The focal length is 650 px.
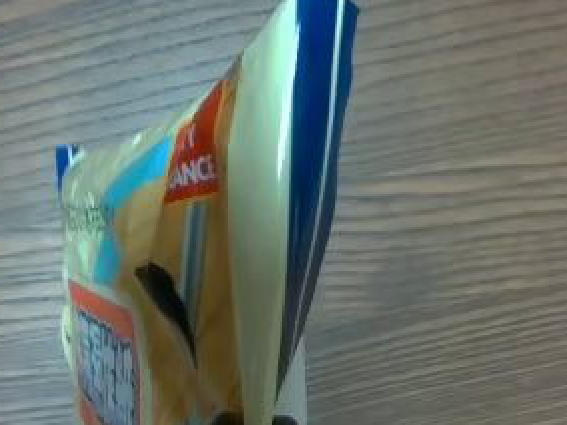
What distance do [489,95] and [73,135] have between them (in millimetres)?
222

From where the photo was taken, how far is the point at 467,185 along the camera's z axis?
0.354 meters

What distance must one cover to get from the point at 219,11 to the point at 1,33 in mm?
112

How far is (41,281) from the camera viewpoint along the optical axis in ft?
1.049

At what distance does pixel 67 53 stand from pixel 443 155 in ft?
0.670

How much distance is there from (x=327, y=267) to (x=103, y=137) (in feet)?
0.438

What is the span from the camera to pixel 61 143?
324 millimetres

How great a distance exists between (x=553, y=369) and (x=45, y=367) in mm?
268

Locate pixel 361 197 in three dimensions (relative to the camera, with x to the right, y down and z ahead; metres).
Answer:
(0.041, -0.008, 0.345)

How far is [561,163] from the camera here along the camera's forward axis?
0.363 meters

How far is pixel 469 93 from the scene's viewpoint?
35.6 cm

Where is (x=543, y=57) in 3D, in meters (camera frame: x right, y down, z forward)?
(0.143, -0.085, 0.364)

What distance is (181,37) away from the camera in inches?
13.20

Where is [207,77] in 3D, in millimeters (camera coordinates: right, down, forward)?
(-40, -70, 336)

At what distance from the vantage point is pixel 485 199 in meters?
0.355

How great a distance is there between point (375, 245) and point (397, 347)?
5.5 cm

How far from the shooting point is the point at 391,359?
344 millimetres

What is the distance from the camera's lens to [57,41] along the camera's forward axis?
0.326 m
